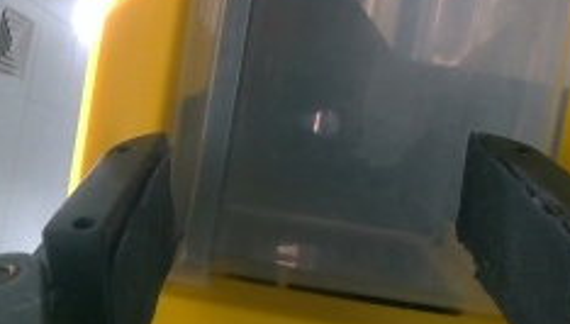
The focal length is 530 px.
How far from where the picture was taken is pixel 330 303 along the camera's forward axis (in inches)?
4.39

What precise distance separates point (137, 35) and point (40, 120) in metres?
3.29

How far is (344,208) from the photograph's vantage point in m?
0.10

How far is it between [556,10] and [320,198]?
0.06 meters

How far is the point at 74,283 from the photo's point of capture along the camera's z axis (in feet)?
0.21

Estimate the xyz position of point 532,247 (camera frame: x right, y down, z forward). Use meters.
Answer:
(0.036, 0.012, 0.080)

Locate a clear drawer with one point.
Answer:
[356, 91]

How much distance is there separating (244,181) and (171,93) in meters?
0.02

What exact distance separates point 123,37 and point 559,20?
0.08 meters

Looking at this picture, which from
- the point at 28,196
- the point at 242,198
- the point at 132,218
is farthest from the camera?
the point at 28,196

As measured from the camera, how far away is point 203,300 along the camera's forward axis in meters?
0.10

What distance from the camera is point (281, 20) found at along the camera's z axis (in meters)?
0.10

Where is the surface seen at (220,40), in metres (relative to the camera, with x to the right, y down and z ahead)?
(-0.013, -0.025, 0.106)

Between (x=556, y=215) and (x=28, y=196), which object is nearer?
(x=556, y=215)

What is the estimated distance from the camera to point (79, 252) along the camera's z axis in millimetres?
65

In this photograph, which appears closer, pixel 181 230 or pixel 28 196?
pixel 181 230

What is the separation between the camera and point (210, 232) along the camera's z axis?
0.09m

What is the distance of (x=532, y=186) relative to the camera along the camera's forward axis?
0.267ft
